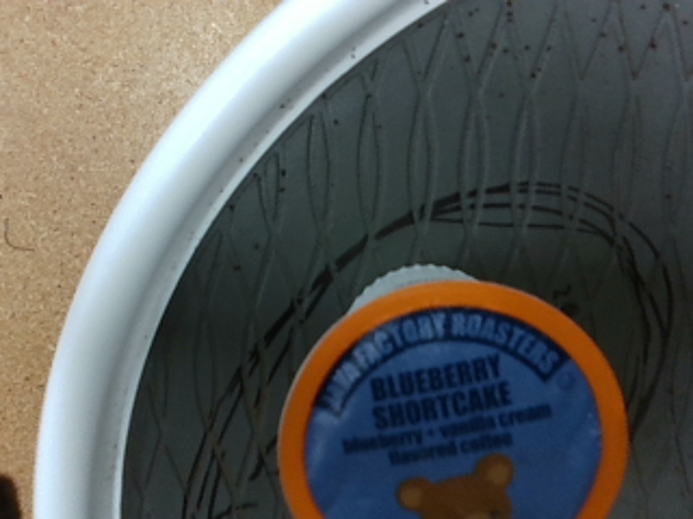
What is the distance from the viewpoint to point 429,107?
12.8 centimetres

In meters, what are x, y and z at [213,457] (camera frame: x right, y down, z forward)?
(-0.031, 0.043, 0.145)

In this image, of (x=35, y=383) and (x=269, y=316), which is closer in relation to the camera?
(x=269, y=316)

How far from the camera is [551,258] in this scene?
5.29 inches

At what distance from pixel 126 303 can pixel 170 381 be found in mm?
21

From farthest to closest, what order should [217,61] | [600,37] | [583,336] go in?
[217,61]
[600,37]
[583,336]

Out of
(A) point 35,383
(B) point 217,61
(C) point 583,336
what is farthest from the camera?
(A) point 35,383

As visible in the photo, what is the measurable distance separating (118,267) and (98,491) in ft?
0.168

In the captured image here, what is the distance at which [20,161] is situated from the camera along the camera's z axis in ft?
1.024

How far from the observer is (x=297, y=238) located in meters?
0.135

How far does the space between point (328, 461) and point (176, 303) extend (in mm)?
57

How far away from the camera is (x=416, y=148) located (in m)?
0.130

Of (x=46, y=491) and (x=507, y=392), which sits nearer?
(x=507, y=392)

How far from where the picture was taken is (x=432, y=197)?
13.2 cm

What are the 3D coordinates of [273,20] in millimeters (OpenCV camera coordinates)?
(-15, -42, 119)

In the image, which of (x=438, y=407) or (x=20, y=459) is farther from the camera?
(x=20, y=459)

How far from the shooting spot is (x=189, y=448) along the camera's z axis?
0.145m

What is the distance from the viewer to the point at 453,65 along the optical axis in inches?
4.99

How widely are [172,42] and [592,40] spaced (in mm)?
221

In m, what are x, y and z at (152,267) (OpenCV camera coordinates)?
(-0.040, 0.002, 0.131)

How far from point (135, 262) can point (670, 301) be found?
4.22 inches

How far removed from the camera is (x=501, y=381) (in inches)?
3.65

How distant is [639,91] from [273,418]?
3.90 inches
